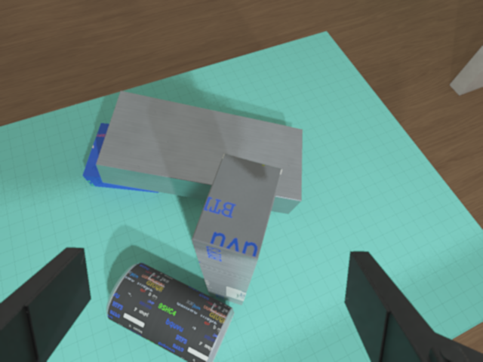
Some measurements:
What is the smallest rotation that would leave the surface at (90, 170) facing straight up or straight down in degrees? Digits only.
0
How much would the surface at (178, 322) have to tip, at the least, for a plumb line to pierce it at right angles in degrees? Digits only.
8
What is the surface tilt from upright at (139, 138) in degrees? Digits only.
80
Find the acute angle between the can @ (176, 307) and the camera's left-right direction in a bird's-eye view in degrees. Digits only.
25
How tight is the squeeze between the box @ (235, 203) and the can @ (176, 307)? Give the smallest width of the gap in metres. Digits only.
0.004
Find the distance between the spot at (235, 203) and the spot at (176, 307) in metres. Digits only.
0.181
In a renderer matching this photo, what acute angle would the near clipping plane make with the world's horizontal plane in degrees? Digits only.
27
